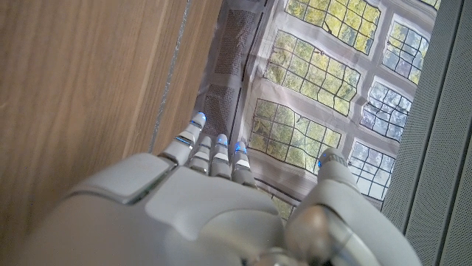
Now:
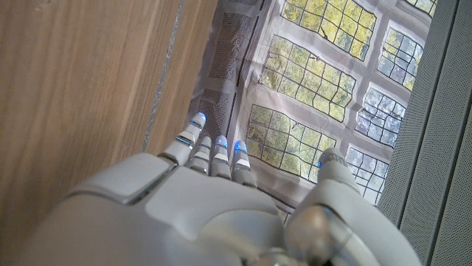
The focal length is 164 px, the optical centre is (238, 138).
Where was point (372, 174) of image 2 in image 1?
[377, 168]
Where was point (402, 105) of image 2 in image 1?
[408, 99]
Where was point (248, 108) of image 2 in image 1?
[253, 102]
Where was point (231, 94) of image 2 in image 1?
[237, 89]
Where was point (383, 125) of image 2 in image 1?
[388, 120]
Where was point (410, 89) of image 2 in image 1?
[416, 82]
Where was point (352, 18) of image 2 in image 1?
[356, 12]
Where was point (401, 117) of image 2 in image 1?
[407, 111]
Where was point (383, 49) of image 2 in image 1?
[387, 43]
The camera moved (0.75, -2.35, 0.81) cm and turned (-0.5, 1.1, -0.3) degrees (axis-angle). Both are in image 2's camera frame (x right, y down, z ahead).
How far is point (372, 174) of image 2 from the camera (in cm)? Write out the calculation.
Same point in image 1: (377, 168)
Lens distortion: small
Corrected for the turn = (377, 168) rotated by (0.5, -1.1, 0.3) degrees = (371, 167)
Shift in y = 167 - 174 = -7 px, too small to triangulate
Estimated depth: about 63.6 cm
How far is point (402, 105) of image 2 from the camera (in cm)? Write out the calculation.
Same point in image 1: (408, 99)
Lens distortion: small
Corrected for the turn = (408, 99) rotated by (0.5, -1.1, 0.3) degrees = (402, 99)
Shift in y = 99 - 105 = -6 px, too small to triangulate
Estimated depth: about 64.5 cm
